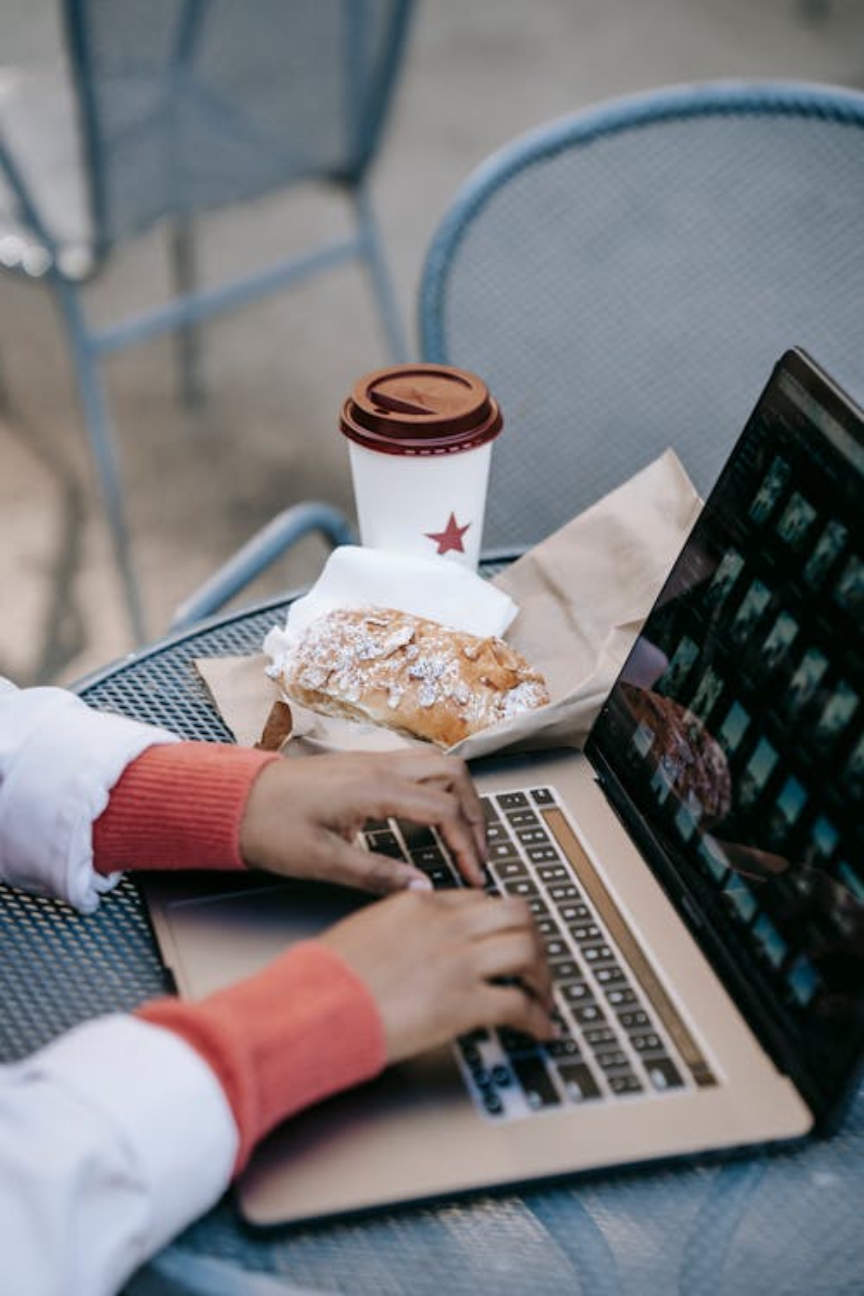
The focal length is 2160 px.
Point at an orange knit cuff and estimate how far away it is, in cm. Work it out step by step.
Pixel: (282, 1037)
Edges: (203, 1056), (377, 1011)
Apparent span = sqrt((377 - 203)^2 + (1056 - 1011)^2) = 180 px
Physical span ≈ 8.0 cm
Distance from the camera = focal length * physical span / apparent span = 2160 * 8.0 / 180 = 96.0 cm
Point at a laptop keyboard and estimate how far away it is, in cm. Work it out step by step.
Pixel: (581, 965)
Edges: (484, 799), (622, 1096)
Apparent span = sqrt((622 - 484)^2 + (1096 - 799)^2) = 327 px
Physical span ≈ 15.7 cm
Distance from the camera = focal length * physical span / apparent span = 2160 * 15.7 / 327 = 103.7 cm
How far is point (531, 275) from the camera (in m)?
1.598
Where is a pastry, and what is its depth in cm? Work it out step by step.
Pixel: (410, 674)
Edges: (285, 657), (548, 695)
Apparent span = sqrt((548 - 285)^2 + (695 - 657)^2) = 266 px
Physical span ≈ 14.7 cm
Distance from the camera = focal length * physical span / apparent span = 2160 * 14.7 / 266 = 119.4 cm
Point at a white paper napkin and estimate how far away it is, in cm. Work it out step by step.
Pixel: (398, 591)
Edges: (291, 605), (508, 595)
Apparent span = sqrt((508 - 291)^2 + (605 - 595)^2) = 217 px
Physical span ≈ 12.8 cm
Distance from the camera = focal length * physical span / apparent span = 2160 * 12.8 / 217 = 127.4 cm
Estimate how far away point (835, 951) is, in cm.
98.7
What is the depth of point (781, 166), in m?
1.576
